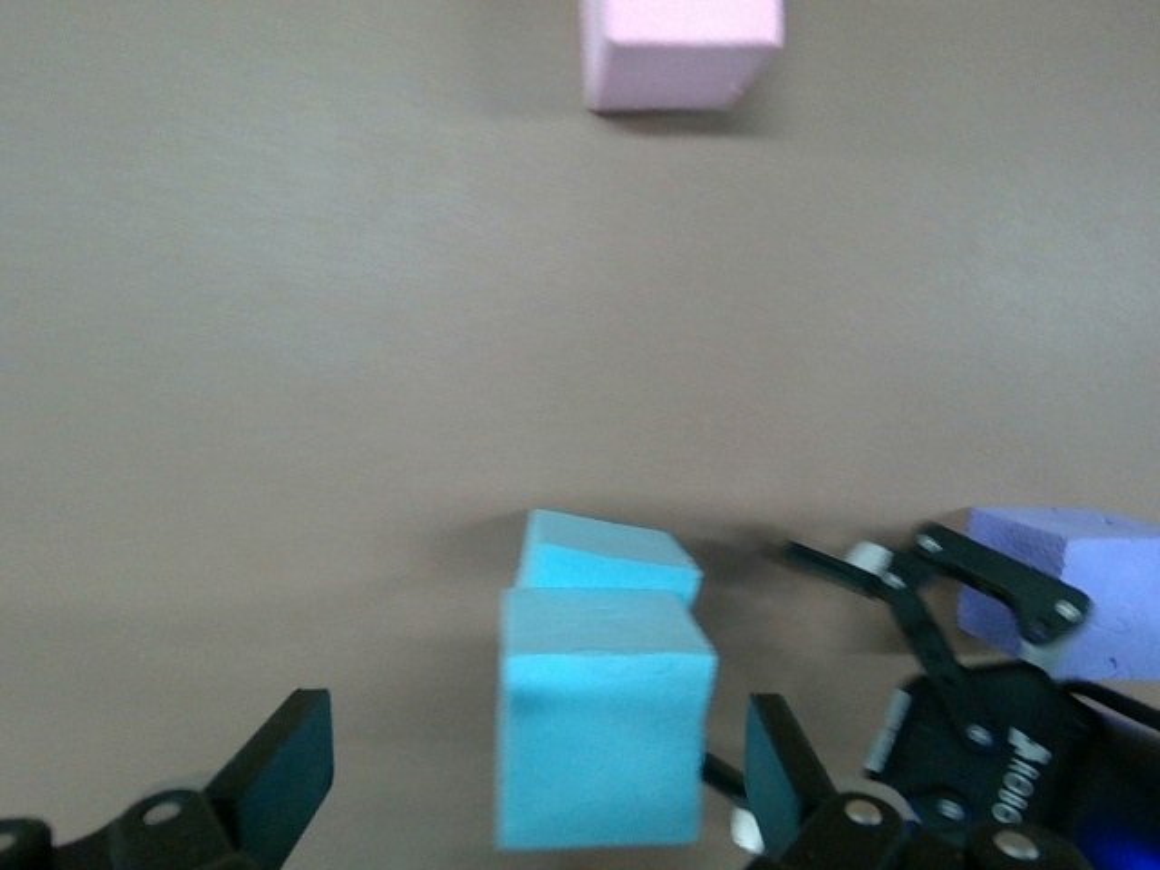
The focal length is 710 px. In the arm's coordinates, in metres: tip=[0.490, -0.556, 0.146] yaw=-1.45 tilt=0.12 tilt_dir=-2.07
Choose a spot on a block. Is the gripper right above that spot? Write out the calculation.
Block: at (606, 671)
Where the gripper would land: (538, 665)
Error right in the image ~ 0.018 m
Error up in the image ~ -0.003 m
Image right, in the arm's axes = (cos(yaw), sin(yaw)) = (cos(-1.45), sin(-1.45)) = (0.121, -0.993)
Image up, in the arm's axes = (-sin(yaw), cos(yaw)) = (0.993, 0.121)
Move = error right * image right + error up * image up = 0.018 * (0.121, -0.993) + (-0.003) * (0.993, 0.121) = (-0.001, -0.018) m
Target = tip + move = (0.490, -0.556) + (-0.001, -0.018) = (0.489, -0.574) m
Distance to move = sqrt((-0.001)**2 + (-0.018)**2) = 0.018 m
Lined up (within 0.02 m)? 0.018 < 0.02, so yes
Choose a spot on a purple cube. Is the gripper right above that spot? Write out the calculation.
Purple cube: at (1106, 553)
Where the gripper would land: (538, 665)
Error right in the image ~ 0.238 m
Error up in the image ~ -0.008 m, ignoring height (the point only appears above the landing spot because of the viewpoint)
Image right, in the arm's axes = (cos(yaw), sin(yaw)) = (cos(-1.45), sin(-1.45)) = (0.121, -0.993)
Image up, in the arm's axes = (-sin(yaw), cos(yaw)) = (0.993, 0.121)
Move = error right * image right + error up * image up = 0.238 * (0.121, -0.993) + (-0.008) * (0.993, 0.121) = (0.021, -0.237) m
Target = tip + move = (0.490, -0.556) + (0.021, -0.237) = (0.511, -0.793) m
Distance to move = sqrt(0.021**2 + (-0.237)**2) = 0.238 m
Lined up (within 0.02 m)? 0.238 >= 0.02, so no
